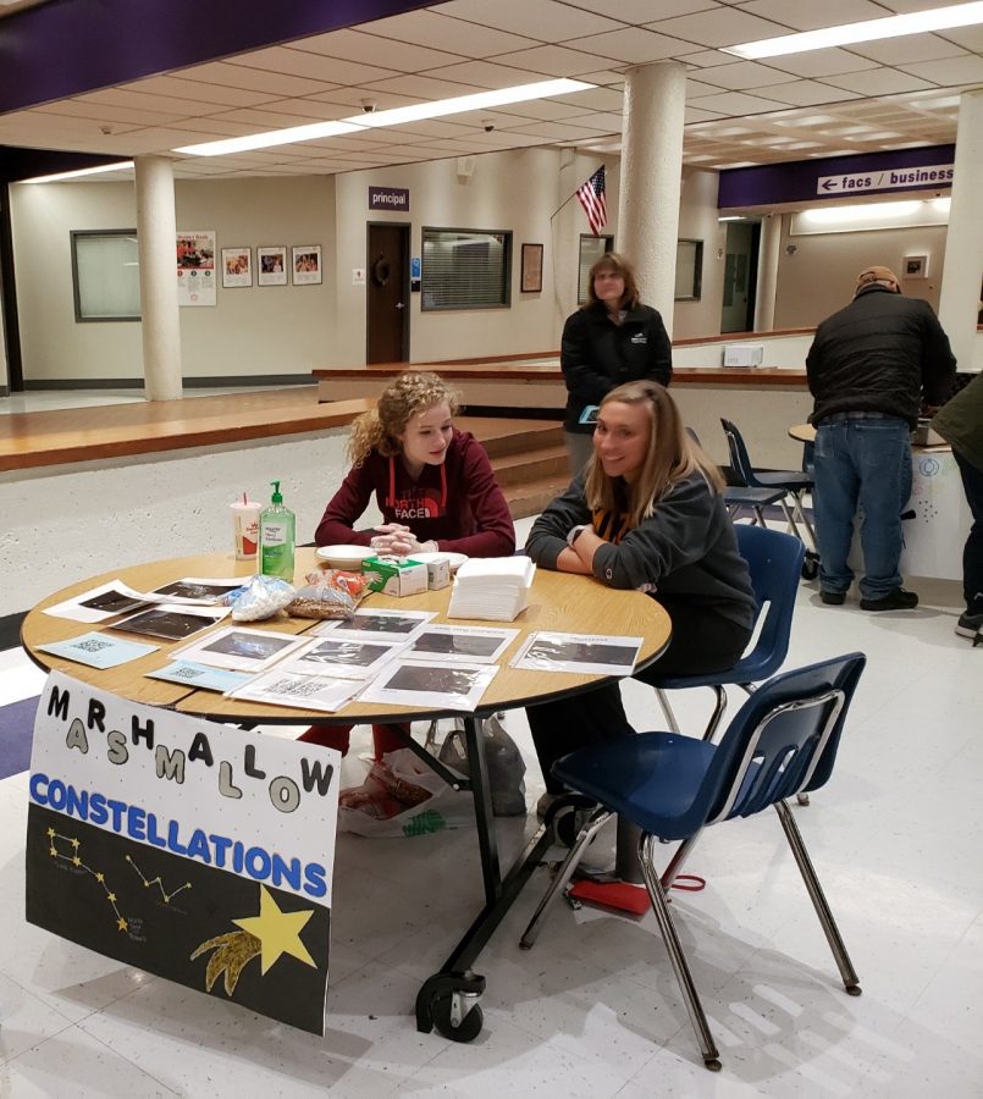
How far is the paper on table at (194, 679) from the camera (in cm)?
187.4
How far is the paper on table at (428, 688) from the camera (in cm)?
184.1
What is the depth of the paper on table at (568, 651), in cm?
201.6
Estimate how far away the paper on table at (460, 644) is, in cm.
207.6
